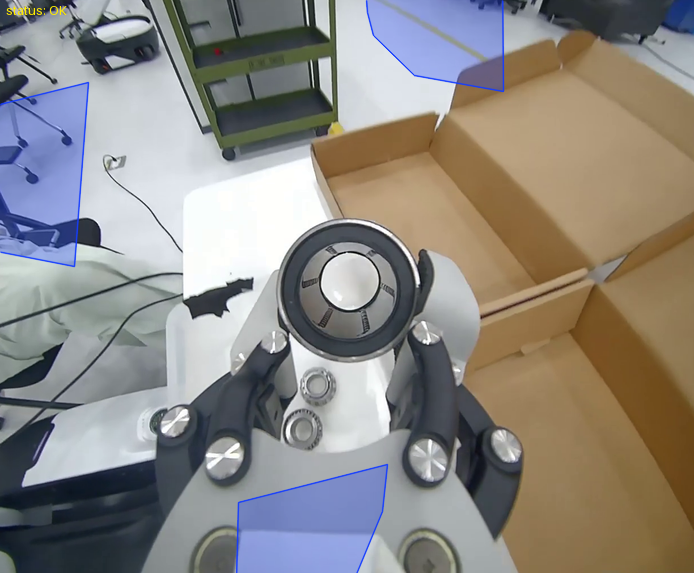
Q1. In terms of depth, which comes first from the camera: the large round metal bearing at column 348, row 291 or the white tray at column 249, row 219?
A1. The nearer one is the large round metal bearing.

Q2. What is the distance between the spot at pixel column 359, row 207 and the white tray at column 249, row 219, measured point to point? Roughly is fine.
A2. About 17 cm apart.

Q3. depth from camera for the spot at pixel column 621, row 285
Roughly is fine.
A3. The depth is 24 cm.

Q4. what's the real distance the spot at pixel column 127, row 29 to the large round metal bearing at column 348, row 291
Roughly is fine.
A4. Around 326 cm.

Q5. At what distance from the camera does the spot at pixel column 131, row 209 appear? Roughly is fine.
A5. Approximately 123 cm.

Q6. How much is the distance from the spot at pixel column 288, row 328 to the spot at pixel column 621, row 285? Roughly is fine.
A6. Looks like 31 cm.

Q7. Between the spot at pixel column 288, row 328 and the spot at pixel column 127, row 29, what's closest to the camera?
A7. The spot at pixel column 288, row 328 sits closer.

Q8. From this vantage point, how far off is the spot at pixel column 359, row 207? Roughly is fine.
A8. About 40 cm.

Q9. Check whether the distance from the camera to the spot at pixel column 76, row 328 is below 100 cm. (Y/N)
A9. Y

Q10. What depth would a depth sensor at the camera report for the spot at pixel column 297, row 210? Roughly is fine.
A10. That's 41 cm.

